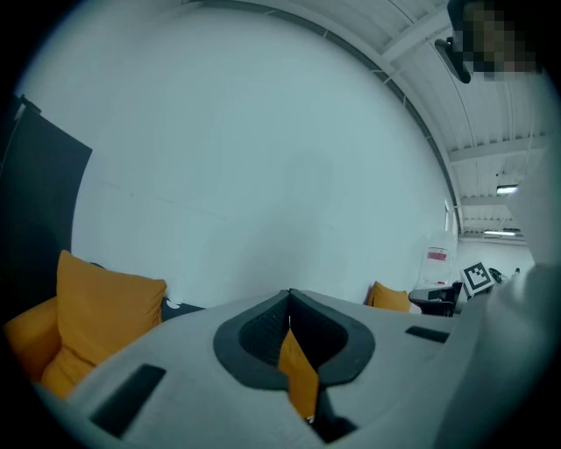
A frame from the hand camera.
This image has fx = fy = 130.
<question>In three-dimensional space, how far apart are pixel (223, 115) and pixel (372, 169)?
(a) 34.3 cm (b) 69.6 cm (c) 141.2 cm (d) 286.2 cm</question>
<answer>b</answer>
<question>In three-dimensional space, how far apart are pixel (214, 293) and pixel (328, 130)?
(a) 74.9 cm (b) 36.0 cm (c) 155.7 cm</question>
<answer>a</answer>
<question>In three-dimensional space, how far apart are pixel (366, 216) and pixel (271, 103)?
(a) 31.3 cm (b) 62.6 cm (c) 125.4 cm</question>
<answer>b</answer>
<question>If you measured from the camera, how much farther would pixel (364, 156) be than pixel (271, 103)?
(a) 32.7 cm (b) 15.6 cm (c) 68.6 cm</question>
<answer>b</answer>
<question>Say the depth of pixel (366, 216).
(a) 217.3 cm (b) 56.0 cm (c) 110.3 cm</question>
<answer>b</answer>
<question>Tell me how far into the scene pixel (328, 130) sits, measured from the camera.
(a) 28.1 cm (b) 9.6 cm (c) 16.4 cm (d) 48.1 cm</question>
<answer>d</answer>
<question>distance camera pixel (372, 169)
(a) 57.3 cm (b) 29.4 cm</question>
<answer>a</answer>
